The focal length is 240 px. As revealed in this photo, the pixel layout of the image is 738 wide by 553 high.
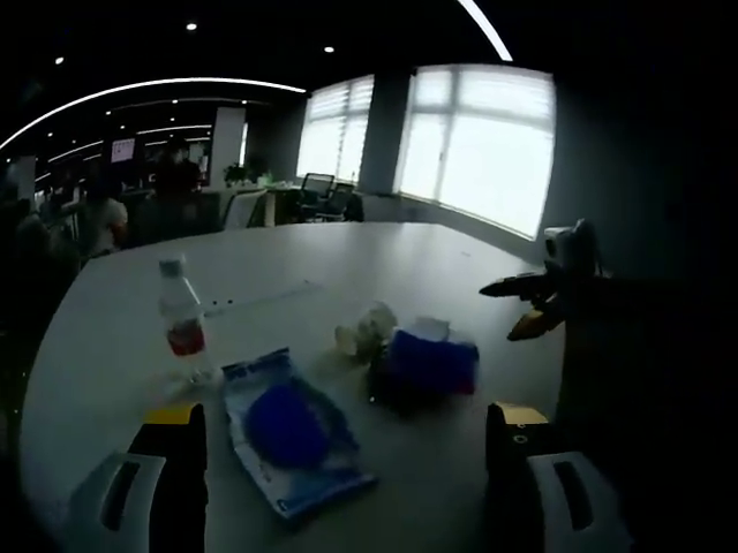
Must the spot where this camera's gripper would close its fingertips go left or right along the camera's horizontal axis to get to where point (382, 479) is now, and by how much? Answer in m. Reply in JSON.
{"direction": "right", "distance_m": 0.028}

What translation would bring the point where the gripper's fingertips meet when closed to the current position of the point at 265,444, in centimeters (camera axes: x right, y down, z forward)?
(-9.6, 11.3, 8.8)

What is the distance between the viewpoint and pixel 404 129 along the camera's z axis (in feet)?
7.175

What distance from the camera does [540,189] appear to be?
1416 millimetres

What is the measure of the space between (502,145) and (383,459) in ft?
7.502

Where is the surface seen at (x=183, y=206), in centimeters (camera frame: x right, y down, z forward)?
(-79.4, -38.8, 86.5)

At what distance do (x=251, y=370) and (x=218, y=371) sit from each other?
0.062 m

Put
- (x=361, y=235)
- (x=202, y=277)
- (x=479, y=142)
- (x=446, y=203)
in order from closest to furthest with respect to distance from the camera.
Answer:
1. (x=202, y=277)
2. (x=361, y=235)
3. (x=479, y=142)
4. (x=446, y=203)

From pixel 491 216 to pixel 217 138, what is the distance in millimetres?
5139

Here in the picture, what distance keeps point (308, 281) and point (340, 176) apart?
306.2 cm

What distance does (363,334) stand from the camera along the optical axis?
361 mm

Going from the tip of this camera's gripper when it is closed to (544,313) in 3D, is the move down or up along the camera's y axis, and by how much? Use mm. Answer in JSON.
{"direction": "up", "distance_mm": 26}

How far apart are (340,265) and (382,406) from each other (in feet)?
1.365

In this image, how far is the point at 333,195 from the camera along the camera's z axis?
268.3 centimetres

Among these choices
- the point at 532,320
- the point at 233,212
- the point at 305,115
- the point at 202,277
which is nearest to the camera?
the point at 532,320

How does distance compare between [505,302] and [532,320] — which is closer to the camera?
[532,320]

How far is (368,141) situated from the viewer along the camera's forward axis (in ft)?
8.497

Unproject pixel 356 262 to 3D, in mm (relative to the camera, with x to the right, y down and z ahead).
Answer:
(-1, -81, 670)

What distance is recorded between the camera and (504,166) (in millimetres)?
1598

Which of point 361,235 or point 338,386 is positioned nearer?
point 338,386

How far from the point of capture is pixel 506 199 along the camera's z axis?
1.687 meters

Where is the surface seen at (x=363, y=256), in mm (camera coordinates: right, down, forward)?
(19, -102, 709)

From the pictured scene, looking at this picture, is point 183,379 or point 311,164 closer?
point 183,379

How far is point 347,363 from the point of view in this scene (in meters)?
0.346

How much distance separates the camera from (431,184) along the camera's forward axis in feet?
7.341

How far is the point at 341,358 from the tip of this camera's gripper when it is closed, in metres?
0.235

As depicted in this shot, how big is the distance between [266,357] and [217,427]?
0.391 ft
